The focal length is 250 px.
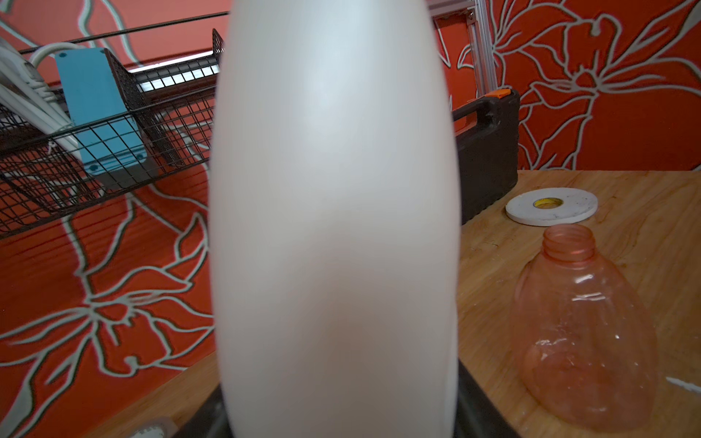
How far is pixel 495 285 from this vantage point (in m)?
0.320

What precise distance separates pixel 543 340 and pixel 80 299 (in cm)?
56.2

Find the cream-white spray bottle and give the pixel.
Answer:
[333,227]

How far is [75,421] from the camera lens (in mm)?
365

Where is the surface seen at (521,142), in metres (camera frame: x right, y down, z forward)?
(0.449, -0.176, 0.663)

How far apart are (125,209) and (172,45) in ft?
0.778

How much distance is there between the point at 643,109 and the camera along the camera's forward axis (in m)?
0.449

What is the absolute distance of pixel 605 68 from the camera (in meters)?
0.467

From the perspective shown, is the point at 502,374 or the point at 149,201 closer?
the point at 502,374

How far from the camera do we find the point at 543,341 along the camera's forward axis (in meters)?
0.178

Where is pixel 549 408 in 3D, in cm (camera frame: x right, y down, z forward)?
(15.2, 14.4, 19.2)

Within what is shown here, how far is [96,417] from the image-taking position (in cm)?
37.6

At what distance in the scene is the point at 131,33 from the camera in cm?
33.7

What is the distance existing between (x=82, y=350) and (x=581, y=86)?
987 millimetres

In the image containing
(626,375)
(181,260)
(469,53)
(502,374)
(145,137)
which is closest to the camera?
(626,375)

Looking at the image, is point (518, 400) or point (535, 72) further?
point (535, 72)

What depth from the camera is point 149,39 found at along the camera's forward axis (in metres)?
0.347

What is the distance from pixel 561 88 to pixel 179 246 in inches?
32.00
